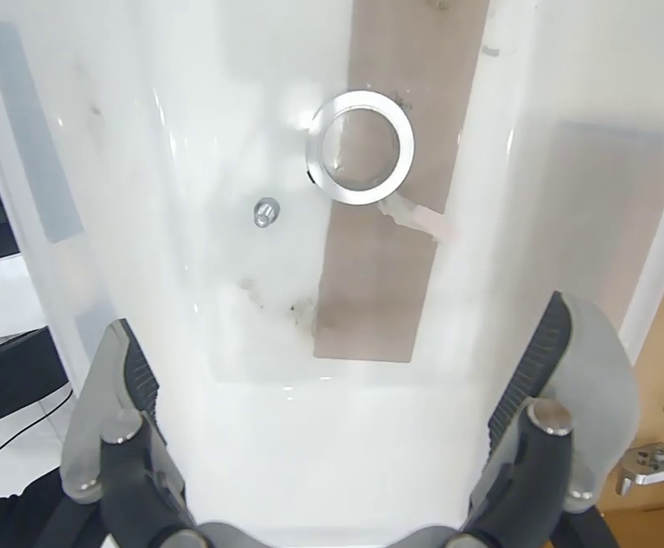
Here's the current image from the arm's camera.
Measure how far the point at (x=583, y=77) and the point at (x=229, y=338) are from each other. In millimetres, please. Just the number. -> 225
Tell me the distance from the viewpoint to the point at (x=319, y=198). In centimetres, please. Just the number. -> 20
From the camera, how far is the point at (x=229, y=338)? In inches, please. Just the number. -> 9
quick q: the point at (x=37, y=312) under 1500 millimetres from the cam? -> Yes.
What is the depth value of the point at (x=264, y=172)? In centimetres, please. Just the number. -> 20
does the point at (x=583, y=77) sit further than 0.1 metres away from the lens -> Yes.
